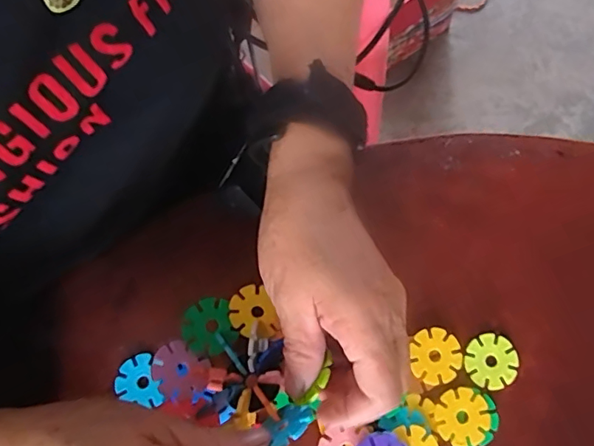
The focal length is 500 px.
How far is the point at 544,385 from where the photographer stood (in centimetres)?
28.4

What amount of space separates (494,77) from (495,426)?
0.796 metres

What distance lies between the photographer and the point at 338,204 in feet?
0.788

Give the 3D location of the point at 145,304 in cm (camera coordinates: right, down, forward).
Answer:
(-9.3, 5.0, 31.9)

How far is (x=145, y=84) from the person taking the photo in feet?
0.824

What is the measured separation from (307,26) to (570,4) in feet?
2.994

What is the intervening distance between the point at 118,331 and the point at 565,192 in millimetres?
295

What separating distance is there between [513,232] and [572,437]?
0.407 ft

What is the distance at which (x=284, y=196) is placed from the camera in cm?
23.9

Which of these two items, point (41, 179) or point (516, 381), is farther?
point (516, 381)

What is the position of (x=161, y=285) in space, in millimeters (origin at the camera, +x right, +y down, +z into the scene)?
(-85, 40, 326)

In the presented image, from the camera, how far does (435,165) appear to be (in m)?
0.323

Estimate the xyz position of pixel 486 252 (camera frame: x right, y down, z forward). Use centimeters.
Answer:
(12.2, 1.9, 30.8)

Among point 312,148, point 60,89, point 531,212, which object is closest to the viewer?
point 60,89

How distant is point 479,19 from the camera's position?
0.950m

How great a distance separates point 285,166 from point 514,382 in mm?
186

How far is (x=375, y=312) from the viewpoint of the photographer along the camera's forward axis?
22.1 centimetres

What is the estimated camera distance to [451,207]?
317mm

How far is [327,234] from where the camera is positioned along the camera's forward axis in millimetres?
230

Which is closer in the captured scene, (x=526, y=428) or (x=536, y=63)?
(x=526, y=428)

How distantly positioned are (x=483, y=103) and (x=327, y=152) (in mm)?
758

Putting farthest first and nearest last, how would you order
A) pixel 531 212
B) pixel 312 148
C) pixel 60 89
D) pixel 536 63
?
pixel 536 63
pixel 531 212
pixel 312 148
pixel 60 89

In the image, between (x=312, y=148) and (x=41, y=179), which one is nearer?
(x=41, y=179)
